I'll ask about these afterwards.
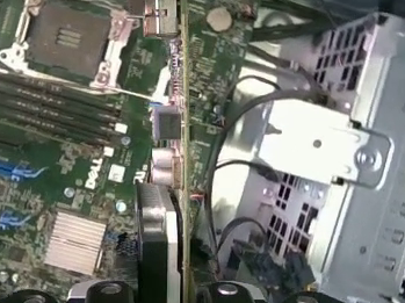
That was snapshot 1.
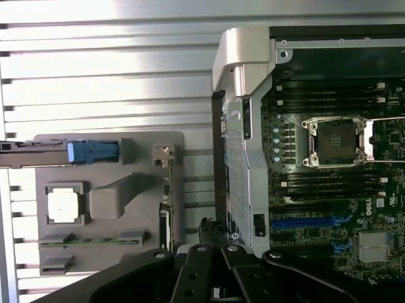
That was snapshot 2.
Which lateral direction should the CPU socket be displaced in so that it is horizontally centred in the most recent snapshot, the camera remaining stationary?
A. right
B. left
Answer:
B.
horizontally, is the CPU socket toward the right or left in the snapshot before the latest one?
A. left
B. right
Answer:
A.
